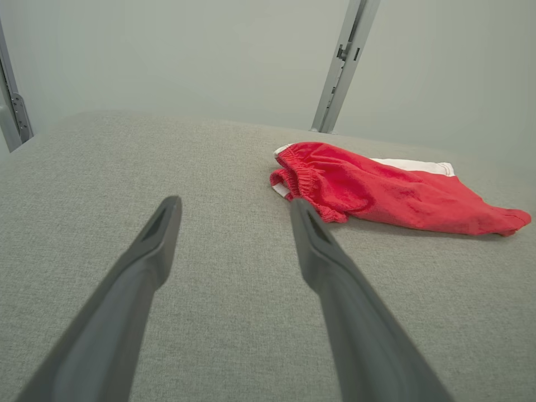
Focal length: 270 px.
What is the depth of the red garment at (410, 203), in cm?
32.8
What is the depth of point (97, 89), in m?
0.860
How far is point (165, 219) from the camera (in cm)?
9.2
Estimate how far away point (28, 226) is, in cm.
26.1
